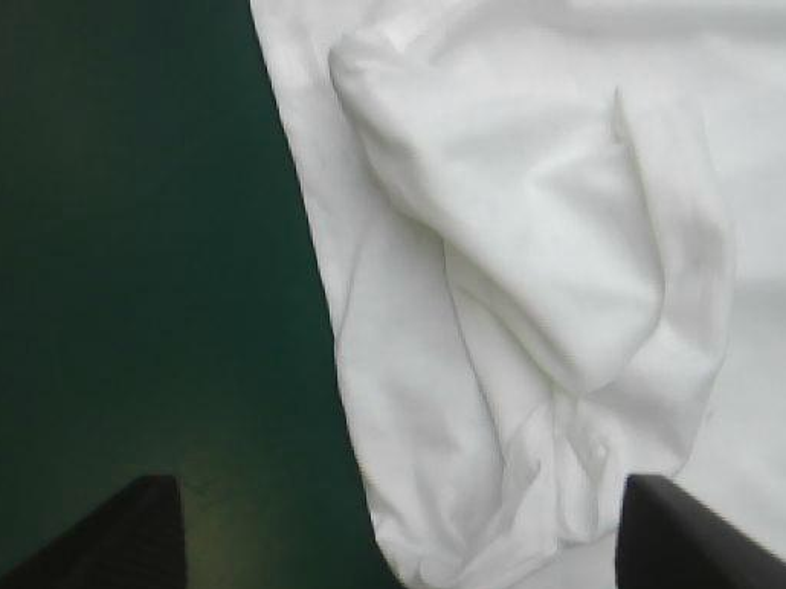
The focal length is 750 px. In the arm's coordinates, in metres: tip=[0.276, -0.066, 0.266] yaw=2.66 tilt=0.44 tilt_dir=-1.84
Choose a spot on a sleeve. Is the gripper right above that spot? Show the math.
Sleeve: pixel (527, 260)
Spot straight below the gripper: (449, 434)
Offset right in the image: about 0.031 m
Offset up in the image: about 0.065 m
Image right, in the arm's axes = (cos(yaw), sin(yaw)) = (cos(2.66), sin(2.66)) = (-0.886, 0.463)
Image up, in the arm's axes = (-sin(yaw), cos(yaw)) = (-0.463, -0.886)
Move = offset right * image right + offset up * image up = 0.031 * (-0.886, 0.463) + 0.065 * (-0.463, -0.886) = (-0.058, -0.043) m
Target = tip + move = (0.276, -0.066) + (-0.058, -0.043) = (0.218, -0.109) m
Distance to move = sqrt((-0.058)^2 + (-0.043)^2) = 0.072 m
Lined up (within 0.02 m)? 0.072 >= 0.02, so no
